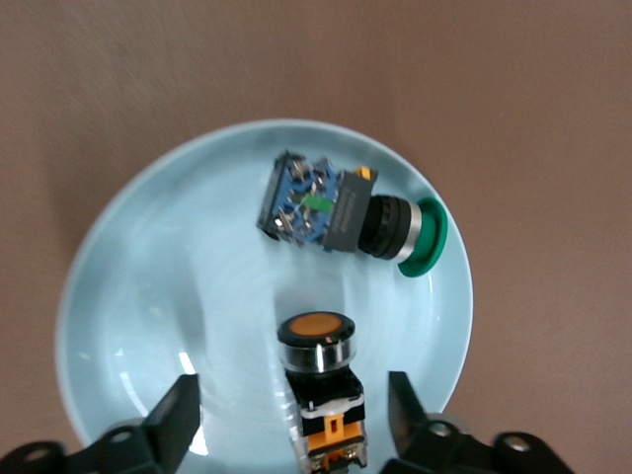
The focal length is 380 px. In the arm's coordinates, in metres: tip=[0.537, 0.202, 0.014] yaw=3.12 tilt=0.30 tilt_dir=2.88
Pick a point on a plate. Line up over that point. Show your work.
Plate: at (179, 288)
Spot straight below the gripper: (295, 385)
Offset right in the picture ≈ -0.046 m
Offset up in the picture ≈ 0.042 m
Picture right, in the arm's axes = (cos(yaw), sin(yaw)) = (cos(3.12), sin(3.12)) = (-1.000, 0.022)
Picture up, in the arm's axes = (-sin(yaw), cos(yaw)) = (-0.022, -1.000)
Move = offset right · picture right + offset up · picture up = -0.046 · (-1.000, 0.022) + 0.042 · (-0.022, -1.000) = (0.045, -0.043) m
Goal = tip + move = (0.537, 0.202) + (0.045, -0.043) = (0.582, 0.159) m
Length of the move = √(0.045² + (-0.043)²) = 0.062 m
Lined up before moving (within 0.02 m)? 0.062 ≥ 0.02, so no
